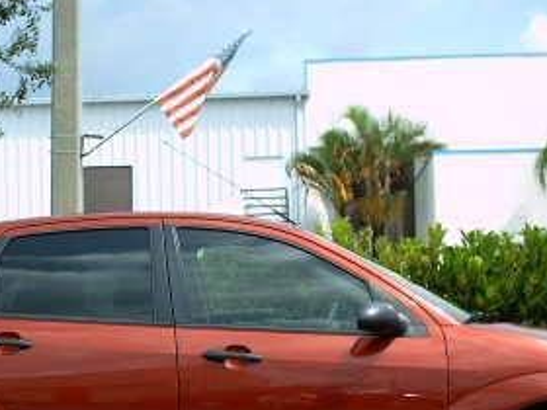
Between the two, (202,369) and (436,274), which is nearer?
(202,369)

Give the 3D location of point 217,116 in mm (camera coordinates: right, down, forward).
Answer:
(-1325, -2099, 31821)

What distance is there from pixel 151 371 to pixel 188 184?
25.8 metres

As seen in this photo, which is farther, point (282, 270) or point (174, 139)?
point (174, 139)

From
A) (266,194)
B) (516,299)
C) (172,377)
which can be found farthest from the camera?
(266,194)

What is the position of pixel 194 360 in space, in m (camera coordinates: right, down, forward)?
(-0.36, 0.70, 6.00)

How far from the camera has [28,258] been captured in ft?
20.8

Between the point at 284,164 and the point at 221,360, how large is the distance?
26.0 metres

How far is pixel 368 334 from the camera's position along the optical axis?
607 cm

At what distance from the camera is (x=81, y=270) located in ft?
20.6

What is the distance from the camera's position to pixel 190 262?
20.6 feet

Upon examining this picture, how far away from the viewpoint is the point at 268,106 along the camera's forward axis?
3223 cm

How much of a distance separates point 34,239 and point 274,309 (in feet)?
3.99

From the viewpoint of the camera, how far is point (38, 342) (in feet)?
19.9

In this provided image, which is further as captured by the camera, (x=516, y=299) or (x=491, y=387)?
(x=516, y=299)

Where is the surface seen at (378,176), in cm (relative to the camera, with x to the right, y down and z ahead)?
(243, -65, 3140)

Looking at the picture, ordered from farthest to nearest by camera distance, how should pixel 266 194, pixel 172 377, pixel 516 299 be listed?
1. pixel 266 194
2. pixel 516 299
3. pixel 172 377

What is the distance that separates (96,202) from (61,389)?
2485 centimetres

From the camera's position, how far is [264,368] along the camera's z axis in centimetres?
598

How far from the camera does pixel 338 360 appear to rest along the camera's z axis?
6001 mm

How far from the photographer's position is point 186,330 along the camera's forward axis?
6.08 metres

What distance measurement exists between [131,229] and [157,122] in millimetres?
25607

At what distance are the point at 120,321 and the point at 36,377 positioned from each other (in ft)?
1.53
